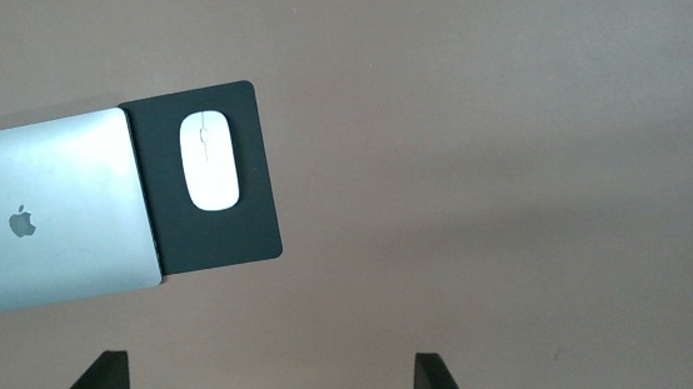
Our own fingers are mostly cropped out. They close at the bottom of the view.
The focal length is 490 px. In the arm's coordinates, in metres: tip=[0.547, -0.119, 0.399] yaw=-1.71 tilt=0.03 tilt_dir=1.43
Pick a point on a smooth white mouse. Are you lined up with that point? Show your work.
Smooth white mouse: pixel (207, 150)
Where the gripper would land: (304, 217)
Offset right in the picture ≈ -0.108 m
Offset up in the picture ≈ 0.080 m
Picture right, in the arm's axes = (cos(yaw), sin(yaw)) = (cos(-1.71), sin(-1.71)) = (-0.139, -0.990)
Picture up, in the arm's axes = (-sin(yaw), cos(yaw)) = (0.990, -0.139)
Move = offset right · picture right + offset up · picture up = -0.108 · (-0.139, -0.990) + 0.080 · (0.990, -0.139) = (0.094, 0.096) m
Target = tip + move = (0.547, -0.119) + (0.094, 0.096) = (0.641, -0.023) m
Distance to move = √(0.094² + 0.096²) = 0.134 m
Lined up (within 0.02 m)? 0.134 ≥ 0.02, so no
